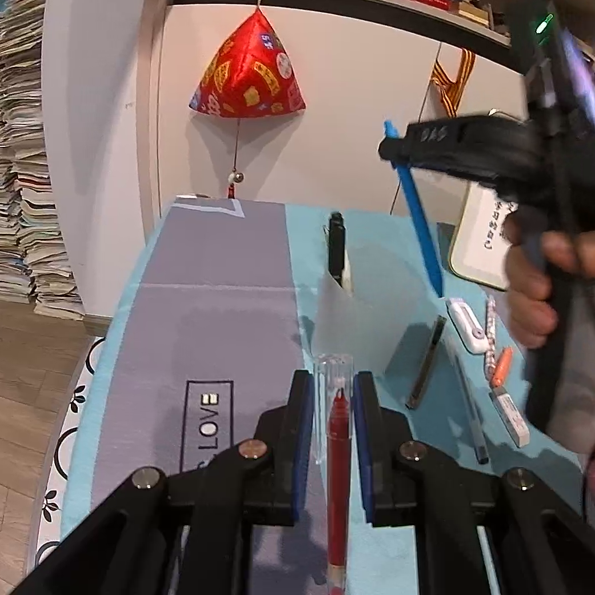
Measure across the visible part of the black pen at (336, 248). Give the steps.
True size ≈ 5.1 cm
Opposite edges: (336, 211), (336, 281)
Apparent size = 281 - 211 = 70 px
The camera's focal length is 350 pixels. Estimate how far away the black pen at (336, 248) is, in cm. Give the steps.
Depth = focal length · true size / apparent size = 350 · 5.1 / 70 = 25.5 cm
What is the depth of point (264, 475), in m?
0.07
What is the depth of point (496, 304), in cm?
43.1
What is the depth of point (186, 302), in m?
0.33
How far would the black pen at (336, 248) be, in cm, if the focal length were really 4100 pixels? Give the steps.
Depth = focal length · true size / apparent size = 4100 · 5.1 / 70 = 298.7 cm
